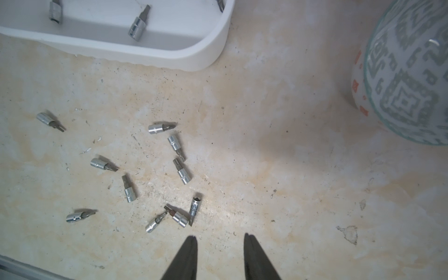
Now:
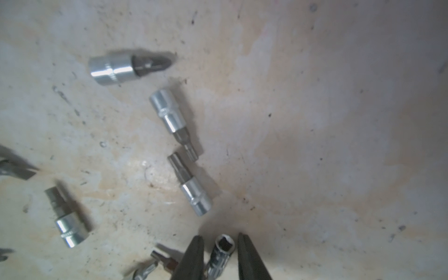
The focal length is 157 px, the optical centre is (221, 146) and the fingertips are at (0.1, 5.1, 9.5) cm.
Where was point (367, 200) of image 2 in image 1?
[256, 177]
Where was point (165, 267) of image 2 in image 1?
[170, 215]
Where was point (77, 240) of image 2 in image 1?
[131, 200]
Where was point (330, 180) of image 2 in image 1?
[239, 169]
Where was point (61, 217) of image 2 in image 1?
[127, 188]
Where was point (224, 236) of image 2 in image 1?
[197, 197]
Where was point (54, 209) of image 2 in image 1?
[124, 185]
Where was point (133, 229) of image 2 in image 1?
[156, 196]
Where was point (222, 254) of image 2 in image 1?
[195, 204]
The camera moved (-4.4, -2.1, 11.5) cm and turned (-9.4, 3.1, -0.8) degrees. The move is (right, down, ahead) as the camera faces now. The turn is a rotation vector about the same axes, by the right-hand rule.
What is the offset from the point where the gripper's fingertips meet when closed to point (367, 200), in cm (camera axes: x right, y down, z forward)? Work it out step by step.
In image 1: (256, 177)
Lens distortion: small
With the camera's turn undone = (256, 177) rotated by (9.4, -3.1, 0.8) degrees = (246, 151)
Parallax in x = 246 - 367 = -121 px
Pixels from centre = 246 - 221 = 25 px
Depth = (focal length * move right - pixels from centre * move ahead) / parallax = (157 * (-4.4) - 25 * 11.5) / (-121) = (-690.8 - 287.5) / (-121) = -978.3 / (-121) = 8.1 cm
Right of the camera ≈ 7.6 cm
Down from the camera ≈ 2.6 cm
From the fingertips = (right, down, depth) - fingertips = (7.6, 2.6, 8.1) - (0.1, 5.1, 9.5) = (7.5, -2.5, -1.4) cm
Between the fingers? no
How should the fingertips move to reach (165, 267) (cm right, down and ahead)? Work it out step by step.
In image 1: (170, 215)
Lens distortion: small
With the camera's turn undone = (170, 215) rotated by (9.4, -3.1, 0.8) degrees = (163, 186)
Parallax in y = 186 - 267 = -81 px
Pixels from centre = 186 - 146 = 40 px
Depth = (focal length * move down - pixels from centre * move ahead) / parallax = (157 * (-2.1) - 40 * 11.5) / (-81) = (-329.7 - 460) / (-81) = -789.7 / (-81) = 9.7 cm
Right of the camera ≈ -3.5 cm
Down from the camera ≈ 7.0 cm
From the fingertips = (right, down, depth) - fingertips = (-3.5, 7.0, 9.7) - (0.1, 5.1, 9.5) = (-3.6, 1.9, 0.2) cm
Between the fingers? no
